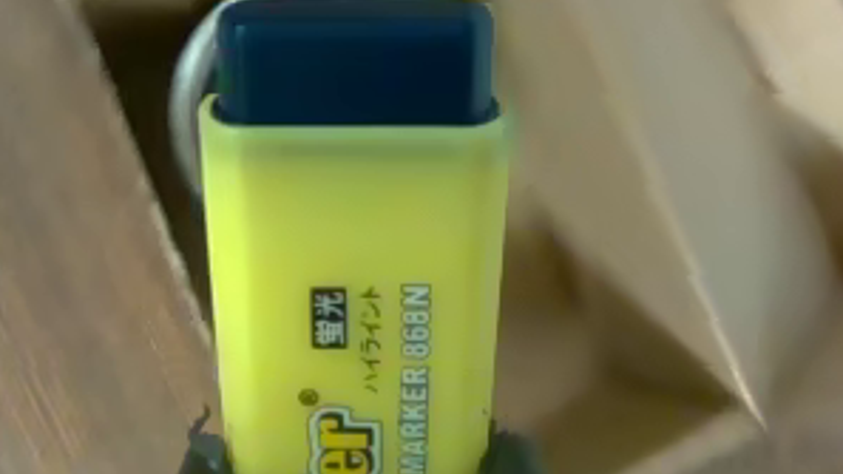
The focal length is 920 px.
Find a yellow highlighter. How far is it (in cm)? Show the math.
Location: (356, 140)
Endpoints: (217, 329), (495, 329)
Size in the image = 495 - 217 = 278 px
Actual size ≈ 2.3 cm
Distance = focal length × actual size / size in the image = 920 × 2.3 / 278 = 7.6 cm
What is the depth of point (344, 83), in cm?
7.1
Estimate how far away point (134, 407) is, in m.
0.332
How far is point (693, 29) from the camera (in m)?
0.331
